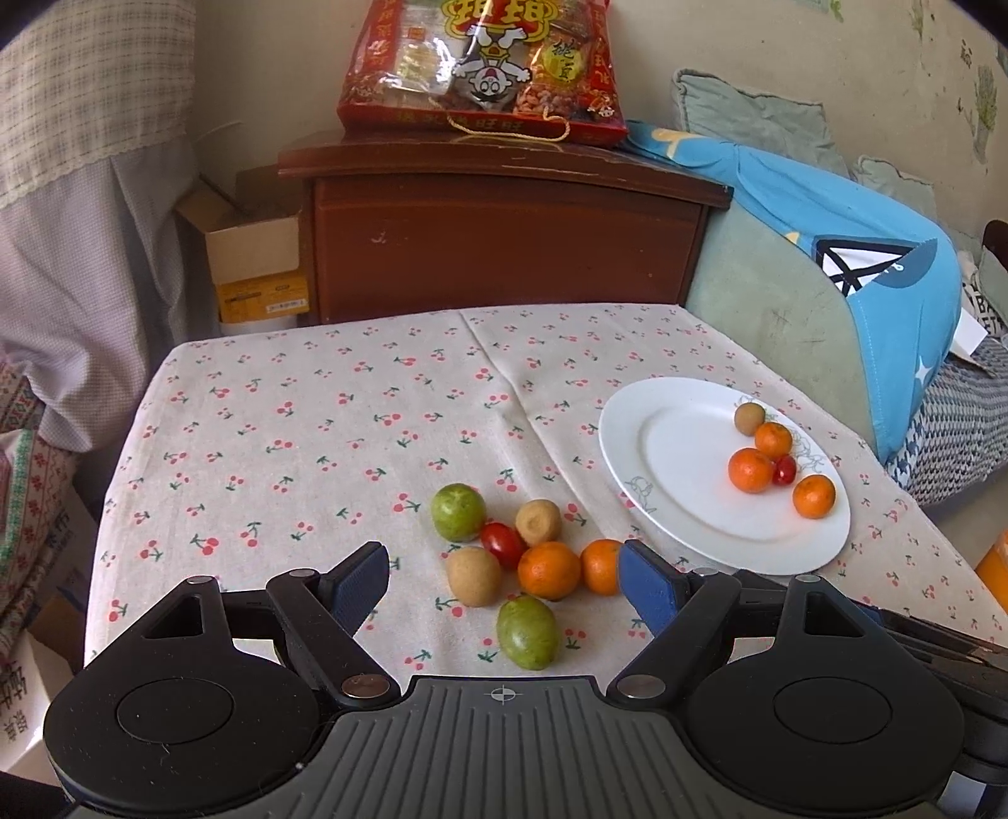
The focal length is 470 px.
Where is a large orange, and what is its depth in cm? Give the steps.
Pixel: (547, 567)
Endpoints: (519, 561), (579, 578)
Span in pixels = sqrt((579 - 519)^2 + (578 - 561)^2) = 62 px
Actual span ≈ 3.0 cm
Depth = focal length * actual span / span in pixels = 470 * 3.0 / 62 = 22.7 cm
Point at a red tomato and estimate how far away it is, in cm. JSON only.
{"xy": [498, 538], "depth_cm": 23.3}
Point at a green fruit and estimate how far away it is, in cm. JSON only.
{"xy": [526, 624], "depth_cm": 18.9}
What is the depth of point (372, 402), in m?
0.332
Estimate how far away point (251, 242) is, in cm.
47.0
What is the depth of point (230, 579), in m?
0.205
